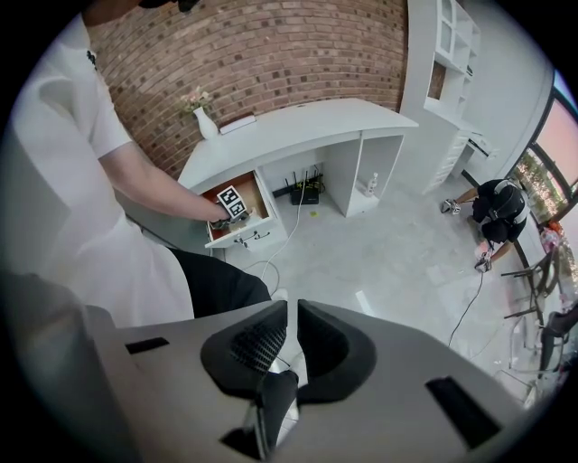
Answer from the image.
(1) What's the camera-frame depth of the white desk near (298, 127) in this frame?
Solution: Relative to the camera, the white desk near (298, 127) sits at a depth of 57.2 centimeters.
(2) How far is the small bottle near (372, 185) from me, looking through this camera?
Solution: From the viewpoint of this photo, the small bottle near (372, 185) is 100.6 centimeters away.
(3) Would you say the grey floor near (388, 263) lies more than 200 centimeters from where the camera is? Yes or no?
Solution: no
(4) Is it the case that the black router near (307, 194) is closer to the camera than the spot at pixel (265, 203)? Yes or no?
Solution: no
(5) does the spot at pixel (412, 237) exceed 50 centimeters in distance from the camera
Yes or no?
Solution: yes
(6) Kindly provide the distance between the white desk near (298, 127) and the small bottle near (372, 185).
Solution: The 3D distance between the white desk near (298, 127) and the small bottle near (372, 185) comes to 78.7 centimeters.
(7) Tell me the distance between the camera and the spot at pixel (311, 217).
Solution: The distance from the camera to the spot at pixel (311, 217) is 125.8 centimeters.
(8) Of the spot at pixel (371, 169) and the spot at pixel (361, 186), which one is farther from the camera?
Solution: Checking the spot at pixel (361, 186) against the spot at pixel (371, 169), the farther from the camera turns out to be the spot at pixel (361, 186).
